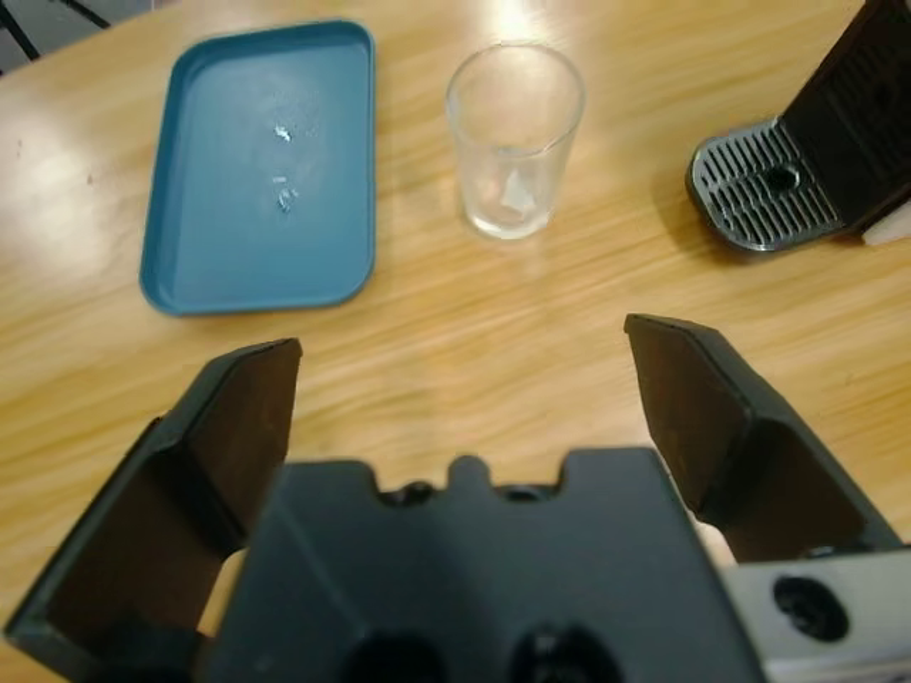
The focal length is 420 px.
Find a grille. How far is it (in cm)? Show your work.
Location: (766, 202)
Opposite edges: (726, 137), (792, 246)
Size in the image = √((792 - 726)² + (246 - 137)²) = 127 px
Real size ≈ 8.0 cm
Distance from the camera = focal length · real size / size in the image = 420 · 8.0 / 127 = 26.5 cm
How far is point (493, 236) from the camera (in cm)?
29.4
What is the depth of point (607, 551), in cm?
4.7
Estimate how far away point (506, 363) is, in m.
0.274
